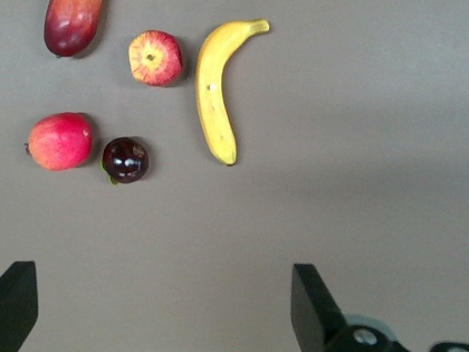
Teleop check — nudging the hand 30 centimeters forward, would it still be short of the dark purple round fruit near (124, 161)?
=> yes
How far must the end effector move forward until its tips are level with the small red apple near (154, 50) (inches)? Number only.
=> 14.5
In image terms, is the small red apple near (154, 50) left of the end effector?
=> yes
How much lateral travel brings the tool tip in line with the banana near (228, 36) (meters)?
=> right: 0.056
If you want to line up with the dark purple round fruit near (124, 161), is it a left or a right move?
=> left
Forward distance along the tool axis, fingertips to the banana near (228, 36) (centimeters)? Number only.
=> 39.2
